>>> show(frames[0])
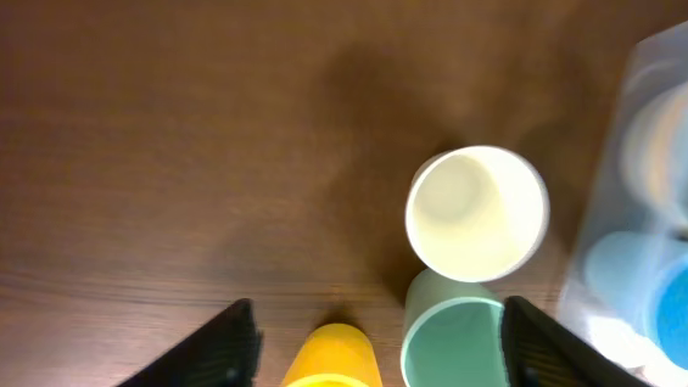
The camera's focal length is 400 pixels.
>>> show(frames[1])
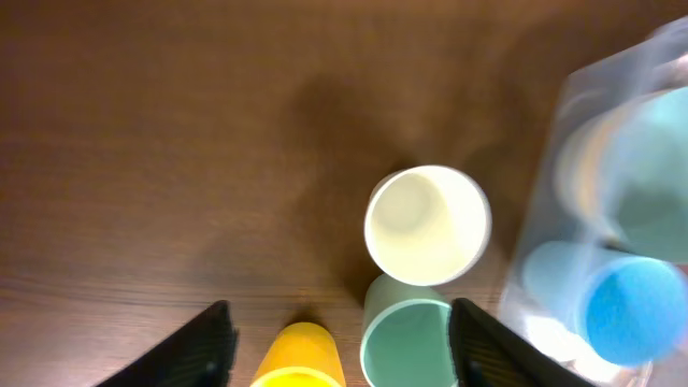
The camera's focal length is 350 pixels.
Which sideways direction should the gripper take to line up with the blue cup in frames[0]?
Right
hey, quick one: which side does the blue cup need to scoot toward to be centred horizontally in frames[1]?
Left
